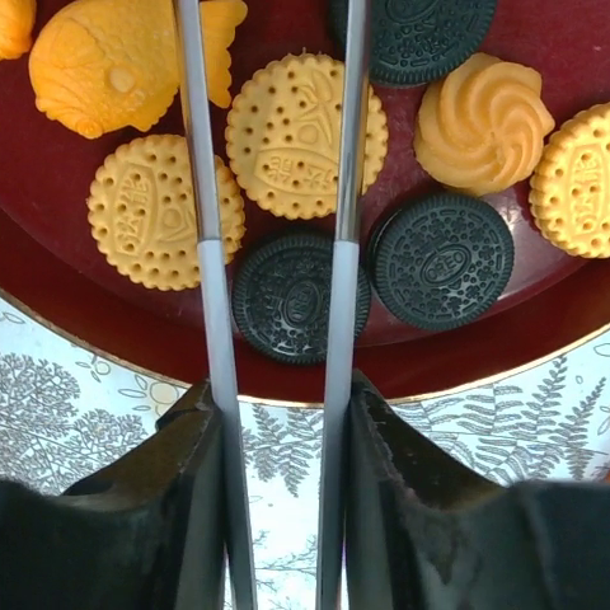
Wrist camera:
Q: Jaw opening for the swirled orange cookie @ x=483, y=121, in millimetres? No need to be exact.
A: 38 millimeters
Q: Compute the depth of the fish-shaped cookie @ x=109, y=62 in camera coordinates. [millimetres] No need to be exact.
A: 146 millimeters
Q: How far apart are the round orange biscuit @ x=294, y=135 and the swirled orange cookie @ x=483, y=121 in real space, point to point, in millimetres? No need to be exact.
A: 54 millimeters
